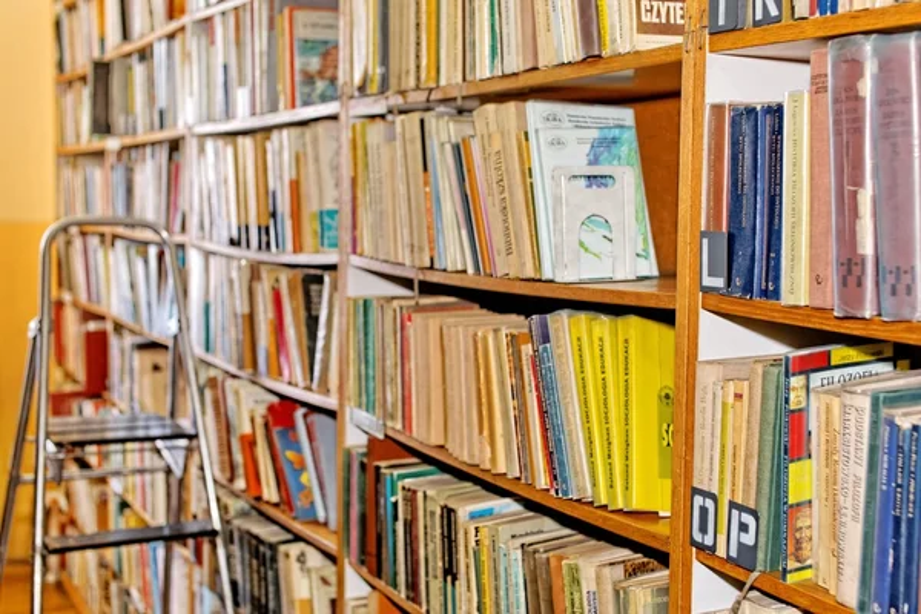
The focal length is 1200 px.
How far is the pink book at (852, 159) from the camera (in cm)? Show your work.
Endpoints: (848, 36), (855, 317)
True span ≈ 26.4 cm
Span in the image = √((855 - 848)² + (317 - 36)²) = 281 px
Distance from the camera = focal length × true span / span in the image = 1200 × 26.4 / 281 = 112.7 cm
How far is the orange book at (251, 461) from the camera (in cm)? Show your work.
Endpoints: (247, 433), (255, 498)
True span ≈ 15.0 cm
Span in the image = √((255 - 247)² + (498 - 433)²) = 65 px
Distance from the camera = focal length × true span / span in the image = 1200 × 15.0 / 65 = 276.9 cm
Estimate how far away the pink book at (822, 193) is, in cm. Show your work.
Endpoints: (820, 47), (820, 308)
True span ≈ 25.6 cm
Span in the image = 308 - 47 = 261 px
Distance from the camera = focal length × true span / span in the image = 1200 × 25.6 / 261 = 117.7 cm
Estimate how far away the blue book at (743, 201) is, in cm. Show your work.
Endpoints: (744, 106), (740, 296)
True span ≈ 20.1 cm
Span in the image = √((744 - 740)² + (296 - 106)²) = 190 px
Distance from the camera = focal length × true span / span in the image = 1200 × 20.1 / 190 = 126.9 cm
